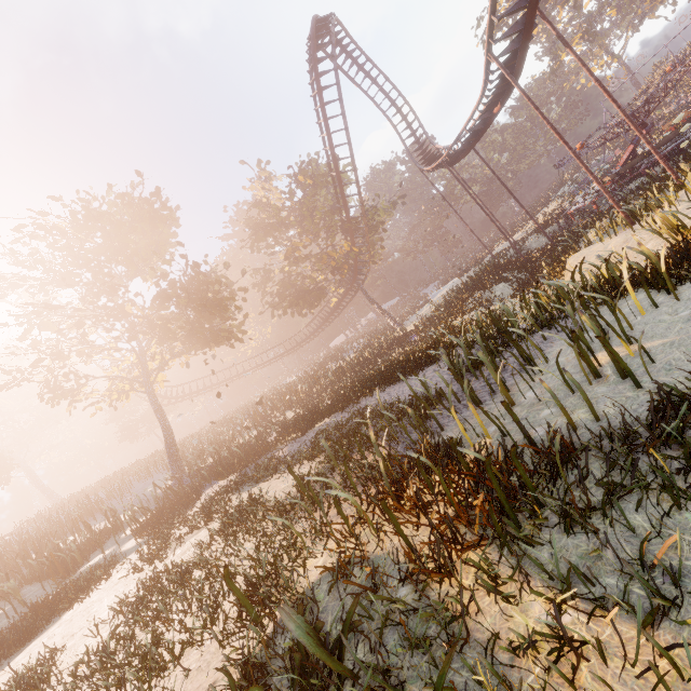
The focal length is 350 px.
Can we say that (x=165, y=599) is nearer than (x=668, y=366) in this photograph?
No

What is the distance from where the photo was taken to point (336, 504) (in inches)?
182

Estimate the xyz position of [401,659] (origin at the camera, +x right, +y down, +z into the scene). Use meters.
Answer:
(0.44, 2.50, 2.76)

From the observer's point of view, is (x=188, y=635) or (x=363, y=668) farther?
(x=188, y=635)

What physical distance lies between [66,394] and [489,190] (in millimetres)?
69020

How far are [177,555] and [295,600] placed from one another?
596 centimetres

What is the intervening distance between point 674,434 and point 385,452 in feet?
15.9

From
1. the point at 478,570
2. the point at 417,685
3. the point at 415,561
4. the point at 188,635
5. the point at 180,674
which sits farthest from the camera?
the point at 188,635

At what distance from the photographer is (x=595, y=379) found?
4910 mm

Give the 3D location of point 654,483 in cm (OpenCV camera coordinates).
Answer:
(261, 116, 292)

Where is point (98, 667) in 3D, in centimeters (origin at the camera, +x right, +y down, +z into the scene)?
(-398, 520, 557)

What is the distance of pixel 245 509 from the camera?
8672 mm

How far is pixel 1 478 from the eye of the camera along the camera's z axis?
34219 mm

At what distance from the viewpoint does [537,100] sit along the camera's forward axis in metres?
68.6

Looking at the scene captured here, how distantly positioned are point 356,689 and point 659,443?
3436 millimetres

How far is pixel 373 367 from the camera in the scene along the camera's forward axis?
2098cm

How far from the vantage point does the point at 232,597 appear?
208 inches

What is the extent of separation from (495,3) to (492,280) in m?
13.5

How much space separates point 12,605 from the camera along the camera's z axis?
10695mm

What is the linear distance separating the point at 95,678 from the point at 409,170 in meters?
83.8

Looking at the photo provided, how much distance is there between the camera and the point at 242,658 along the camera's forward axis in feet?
11.5

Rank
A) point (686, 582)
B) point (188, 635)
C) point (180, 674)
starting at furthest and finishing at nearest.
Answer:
point (188, 635), point (180, 674), point (686, 582)

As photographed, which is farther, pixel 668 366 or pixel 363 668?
pixel 668 366
